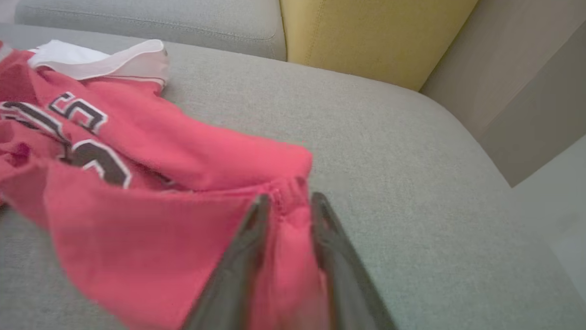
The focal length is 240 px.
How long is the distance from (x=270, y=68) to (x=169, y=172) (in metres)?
0.254

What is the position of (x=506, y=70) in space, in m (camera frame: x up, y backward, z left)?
(0.160, -0.412, -0.361)

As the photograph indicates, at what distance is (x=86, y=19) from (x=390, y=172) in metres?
0.606

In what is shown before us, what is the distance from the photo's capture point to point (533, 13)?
374mm

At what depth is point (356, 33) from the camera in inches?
18.34

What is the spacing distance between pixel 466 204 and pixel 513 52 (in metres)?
0.325

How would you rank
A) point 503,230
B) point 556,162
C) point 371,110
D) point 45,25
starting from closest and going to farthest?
point 503,230 < point 371,110 < point 45,25 < point 556,162

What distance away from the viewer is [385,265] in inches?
7.28

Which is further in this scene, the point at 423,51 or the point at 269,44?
the point at 269,44

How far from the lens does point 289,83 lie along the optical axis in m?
0.331

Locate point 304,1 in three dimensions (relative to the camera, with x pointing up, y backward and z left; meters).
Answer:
(0.321, -0.492, -0.023)

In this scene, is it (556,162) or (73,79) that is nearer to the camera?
(73,79)

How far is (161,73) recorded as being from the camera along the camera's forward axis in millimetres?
243

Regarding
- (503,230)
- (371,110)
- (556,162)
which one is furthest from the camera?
(556,162)

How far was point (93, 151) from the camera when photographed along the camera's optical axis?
14.9cm

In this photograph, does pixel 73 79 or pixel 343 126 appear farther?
pixel 343 126

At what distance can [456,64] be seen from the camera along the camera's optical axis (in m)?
0.508

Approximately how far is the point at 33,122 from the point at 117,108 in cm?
5.2

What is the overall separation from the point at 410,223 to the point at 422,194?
0.146 feet

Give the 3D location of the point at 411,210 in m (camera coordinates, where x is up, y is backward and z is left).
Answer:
(-0.043, -0.228, -0.112)

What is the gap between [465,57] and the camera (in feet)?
1.606

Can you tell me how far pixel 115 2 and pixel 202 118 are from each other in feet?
1.461

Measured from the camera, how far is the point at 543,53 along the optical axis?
359 millimetres
